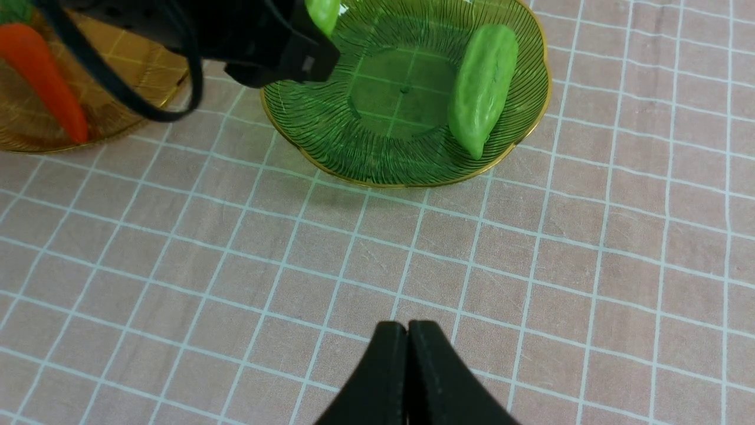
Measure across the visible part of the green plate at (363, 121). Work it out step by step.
Physical span ≈ 24.4 cm
Opposite edges: (262, 93), (550, 93)
Span in the image = 550 - 262 = 288 px
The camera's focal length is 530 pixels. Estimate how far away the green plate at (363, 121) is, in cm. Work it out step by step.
Distance = focal length · physical span / span in the image = 530 · 24.4 / 288 = 44.9 cm
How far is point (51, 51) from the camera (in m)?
0.487
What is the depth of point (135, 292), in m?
0.416
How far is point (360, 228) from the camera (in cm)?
43.8
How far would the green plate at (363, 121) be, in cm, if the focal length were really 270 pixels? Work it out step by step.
Distance = focal length · physical span / span in the image = 270 · 24.4 / 288 = 22.9 cm
